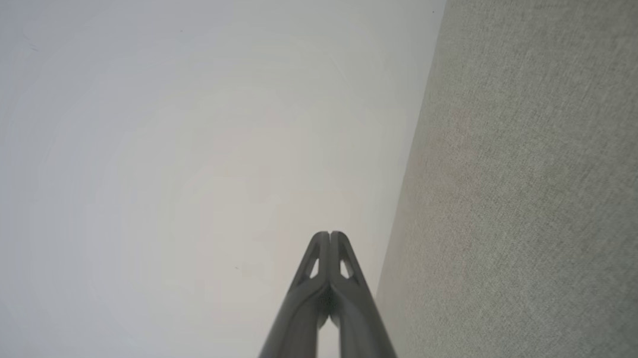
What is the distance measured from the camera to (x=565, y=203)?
139mm

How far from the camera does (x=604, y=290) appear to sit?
0.115 m

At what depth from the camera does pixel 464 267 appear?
216 millimetres

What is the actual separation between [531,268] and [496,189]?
0.055 meters

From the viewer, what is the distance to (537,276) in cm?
15.0

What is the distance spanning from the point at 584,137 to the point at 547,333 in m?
0.101

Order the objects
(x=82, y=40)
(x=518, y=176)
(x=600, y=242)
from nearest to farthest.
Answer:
(x=600, y=242), (x=518, y=176), (x=82, y=40)

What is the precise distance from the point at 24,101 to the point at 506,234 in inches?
26.76

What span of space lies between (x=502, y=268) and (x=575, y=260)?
0.161 ft

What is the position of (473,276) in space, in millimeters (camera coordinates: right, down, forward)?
(112, 70, 203)

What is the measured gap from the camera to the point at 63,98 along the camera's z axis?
481mm

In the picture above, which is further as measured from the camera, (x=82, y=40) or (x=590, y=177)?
(x=82, y=40)

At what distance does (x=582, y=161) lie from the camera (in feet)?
0.435

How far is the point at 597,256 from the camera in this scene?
0.120 metres

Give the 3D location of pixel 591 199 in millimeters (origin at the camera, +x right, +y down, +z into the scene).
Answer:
(124, 9, 126)

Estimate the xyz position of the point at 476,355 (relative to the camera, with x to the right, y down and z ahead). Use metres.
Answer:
(0.113, 0.126, 0.192)

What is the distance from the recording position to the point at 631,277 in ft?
0.347

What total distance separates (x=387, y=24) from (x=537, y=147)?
41.1 centimetres

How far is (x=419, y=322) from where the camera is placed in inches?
11.41

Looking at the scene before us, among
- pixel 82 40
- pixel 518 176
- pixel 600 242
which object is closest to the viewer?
pixel 600 242

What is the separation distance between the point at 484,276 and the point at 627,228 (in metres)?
0.094

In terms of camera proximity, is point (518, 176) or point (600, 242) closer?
point (600, 242)
